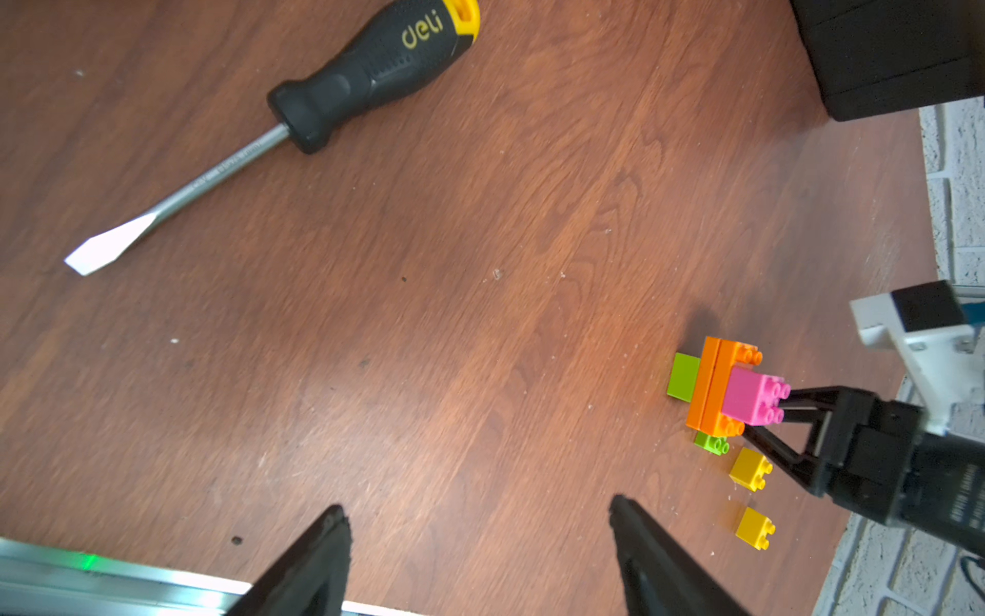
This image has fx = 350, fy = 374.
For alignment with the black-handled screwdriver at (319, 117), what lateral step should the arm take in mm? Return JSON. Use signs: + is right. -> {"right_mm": -59}
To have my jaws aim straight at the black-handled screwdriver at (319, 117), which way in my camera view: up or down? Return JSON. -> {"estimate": "up"}
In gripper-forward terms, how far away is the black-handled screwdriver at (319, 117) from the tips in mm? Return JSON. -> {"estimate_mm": 75}
